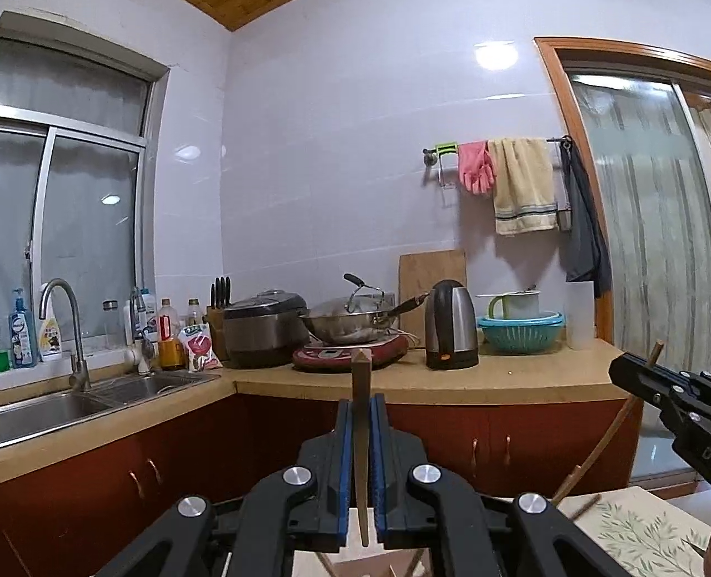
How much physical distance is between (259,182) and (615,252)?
170.9cm

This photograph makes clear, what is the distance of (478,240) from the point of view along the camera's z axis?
47.40 inches

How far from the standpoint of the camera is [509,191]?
3.511 feet

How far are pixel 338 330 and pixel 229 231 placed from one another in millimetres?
1009

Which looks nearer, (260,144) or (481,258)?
(481,258)

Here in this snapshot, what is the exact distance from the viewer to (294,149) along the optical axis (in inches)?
60.21

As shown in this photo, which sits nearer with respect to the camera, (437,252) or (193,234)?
(437,252)

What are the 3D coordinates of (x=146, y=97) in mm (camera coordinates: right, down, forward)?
(-1133, -1079, 1390)

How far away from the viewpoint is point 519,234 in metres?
1.14

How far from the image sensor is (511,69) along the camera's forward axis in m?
1.12

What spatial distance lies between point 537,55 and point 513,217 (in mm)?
818

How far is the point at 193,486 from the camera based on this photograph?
71.4 cm

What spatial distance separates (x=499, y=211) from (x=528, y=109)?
0.49 m

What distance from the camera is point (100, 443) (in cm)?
50.7

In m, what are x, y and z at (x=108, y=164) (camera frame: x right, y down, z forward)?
(-1.197, -0.640, 1.257)

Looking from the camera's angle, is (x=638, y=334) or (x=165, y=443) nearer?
(x=165, y=443)

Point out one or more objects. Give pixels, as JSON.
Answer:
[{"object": "sink", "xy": [53, 410]}, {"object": "wooden chopstick", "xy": [361, 449]}, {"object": "floral tablecloth", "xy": [647, 532]}]

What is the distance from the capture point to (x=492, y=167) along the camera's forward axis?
107.9 centimetres
